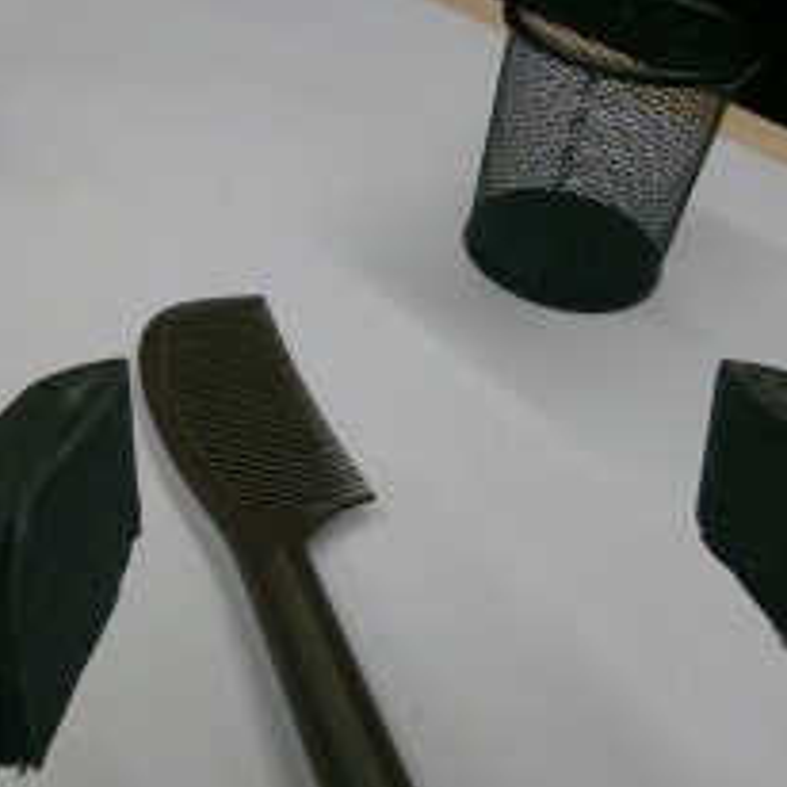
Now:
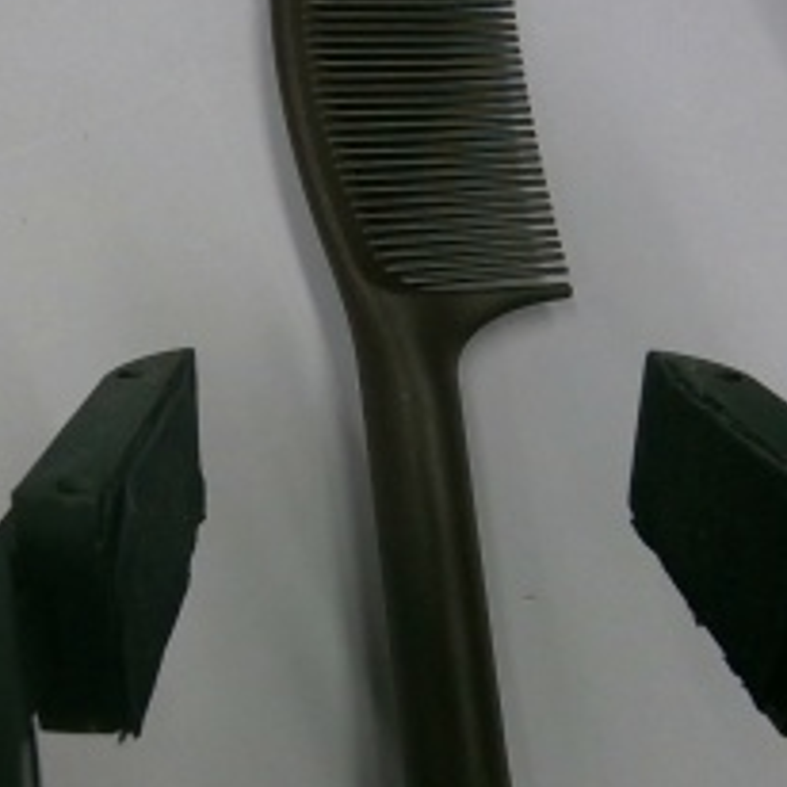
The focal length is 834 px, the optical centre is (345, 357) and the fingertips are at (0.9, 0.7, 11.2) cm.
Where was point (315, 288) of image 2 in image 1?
[200, 538]
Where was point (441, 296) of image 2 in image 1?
[286, 507]
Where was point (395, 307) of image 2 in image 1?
[255, 517]
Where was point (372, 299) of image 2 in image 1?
[238, 519]
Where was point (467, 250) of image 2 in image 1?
[298, 484]
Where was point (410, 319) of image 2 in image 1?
[267, 522]
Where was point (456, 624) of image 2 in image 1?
[352, 717]
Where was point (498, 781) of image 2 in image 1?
out of view
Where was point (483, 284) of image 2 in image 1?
[314, 499]
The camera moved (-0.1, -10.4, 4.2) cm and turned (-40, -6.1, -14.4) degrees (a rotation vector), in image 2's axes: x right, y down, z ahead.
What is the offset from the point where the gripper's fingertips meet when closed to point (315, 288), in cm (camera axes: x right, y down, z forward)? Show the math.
Match in image 1: (200, 538)
Lens distortion: small
With the camera's turn undone = (200, 538) rotated by (40, 6.1, 14.4) degrees = (318, -111)
Shift in y = -111 - 288 = -399 px
Pixels from centre = -111 - 357 = -468 px
Depth = (focal length * move down - pixels from centre * move ahead) / shift = (834 * (-10.4) - (-468) * 4.2) / (-399) = (-8673.6 - (-1965.6)) / (-399) = -6708 / (-399) = 16.8 cm
Right of the camera = (x - centre x) * depth / focal length = (315 - 345) * 16.8 / 834 = -0.6 cm
Down from the camera = (y - centre y) * depth / focal length = (288 - 357) * 16.8 / 834 = -1.4 cm
Offset = (right, down, depth) - fingertips = (-0.6, -1.4, 16.8) - (0.9, 0.7, 11.2) = (-1.5, -2.1, 5.6) cm
Would the fingertips close on that exact spot? no
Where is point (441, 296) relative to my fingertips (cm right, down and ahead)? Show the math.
Match in image 1: (286, 507)
Lens distortion: small
With the camera's turn undone = (286, 507) rotated by (40, 6.1, 14.4) degrees = (419, -125)
Shift in y = -125 - 296 = -421 px
Pixels from centre = -125 - 357 = -482 px
Depth = (focal length * move down - pixels from centre * move ahead) / shift = (834 * (-10.4) - (-482) * 4.2) / (-421) = (-8673.6 - (-2024.4)) / (-421) = -6649.2 / (-421) = 15.8 cm
Right of the camera = (x - centre x) * depth / focal length = (441 - 345) * 15.8 / 834 = 1.8 cm
Down from the camera = (y - centre y) * depth / focal length = (296 - 357) * 15.8 / 834 = -1.2 cm
Offset = (right, down, depth) - fingertips = (1.8, -1.2, 15.8) - (0.9, 0.7, 11.2) = (0.9, -1.9, 4.6) cm
Would the fingertips close on that exact spot? no
